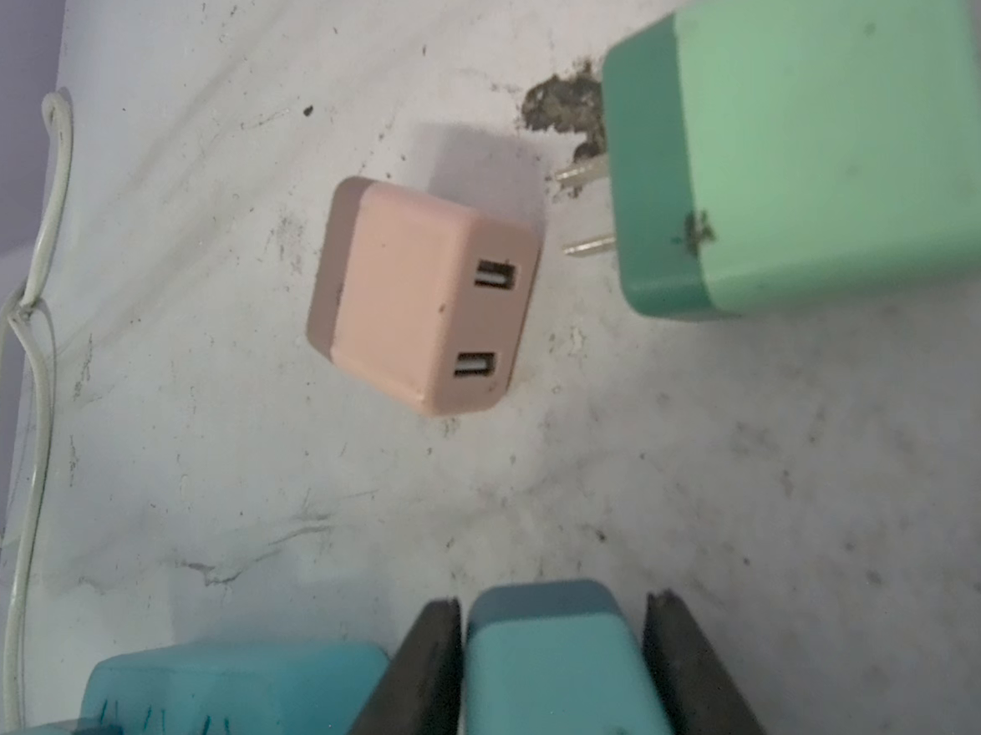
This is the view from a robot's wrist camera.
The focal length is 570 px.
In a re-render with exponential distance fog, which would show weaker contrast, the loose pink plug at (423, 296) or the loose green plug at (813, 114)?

The loose pink plug

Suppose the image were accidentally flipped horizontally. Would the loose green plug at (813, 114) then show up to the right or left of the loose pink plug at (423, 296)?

Left

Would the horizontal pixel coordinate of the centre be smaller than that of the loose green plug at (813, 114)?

Yes

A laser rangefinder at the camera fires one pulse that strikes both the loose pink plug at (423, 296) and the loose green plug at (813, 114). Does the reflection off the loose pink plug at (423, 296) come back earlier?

No

